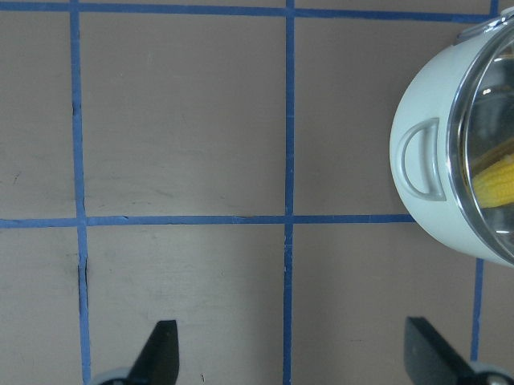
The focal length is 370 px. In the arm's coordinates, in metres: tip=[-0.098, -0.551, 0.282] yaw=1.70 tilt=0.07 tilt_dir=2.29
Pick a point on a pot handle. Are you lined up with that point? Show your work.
Pot handle: pixel (429, 126)
Spot straight below the gripper: (256, 226)
Offset right in the image ≈ 0.146 m
Offset up in the image ≈ 0.104 m
Image right, in the arm's axes = (cos(yaw), sin(yaw)) = (cos(1.70), sin(1.70)) = (-0.129, 0.992)
Image up, in the arm's axes = (-sin(yaw), cos(yaw)) = (-0.992, -0.129)
Move = offset right × image right + offset up × image up = 0.146 × (-0.129, 0.992) + 0.104 × (-0.992, -0.129) = (-0.122, 0.131) m
Goal = tip + move = (-0.098, -0.551) + (-0.122, 0.131) = (-0.220, -0.420) m
Length of the move = √((-0.122)² + 0.131²) = 0.179 m
Lined up (within 0.02 m)? 0.179 ≥ 0.02, so no
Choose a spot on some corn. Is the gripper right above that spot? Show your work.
Corn: pixel (493, 184)
Spot straight below the gripper: (256, 226)
Offset right in the image ≈ 0.228 m
Offset up in the image ≈ 0.051 m
Image right, in the arm's axes = (cos(yaw), sin(yaw)) = (cos(1.70), sin(1.70)) = (-0.129, 0.992)
Image up, in the arm's axes = (-sin(yaw), cos(yaw)) = (-0.992, -0.129)
Move = offset right × image right + offset up × image up = 0.228 × (-0.129, 0.992) + 0.051 × (-0.992, -0.129) = (-0.080, 0.220) m
Goal = tip + move = (-0.098, -0.551) + (-0.080, 0.220) = (-0.178, -0.331) m
Length of the move = √((-0.080)² + 0.220²) = 0.234 m
Lined up (within 0.02 m)? 0.234 ≥ 0.02, so no
